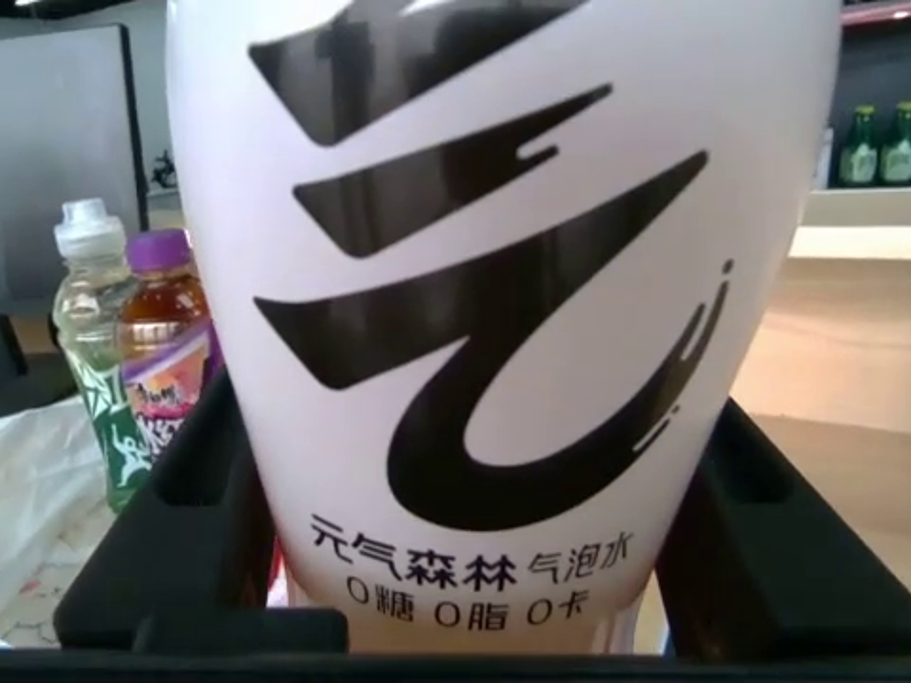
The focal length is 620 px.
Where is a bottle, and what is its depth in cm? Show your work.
Location: (92, 239)
Endpoints: (86, 199), (112, 509)
Span in pixels = sqrt((112 - 86)^2 + (509 - 199)^2) = 311 px
True span: about 21.4 cm
Depth = focal length * true span / span in pixels = 620 * 21.4 / 311 = 42.7 cm
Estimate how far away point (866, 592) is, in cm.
6.8
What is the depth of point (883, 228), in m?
0.358
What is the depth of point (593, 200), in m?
0.052
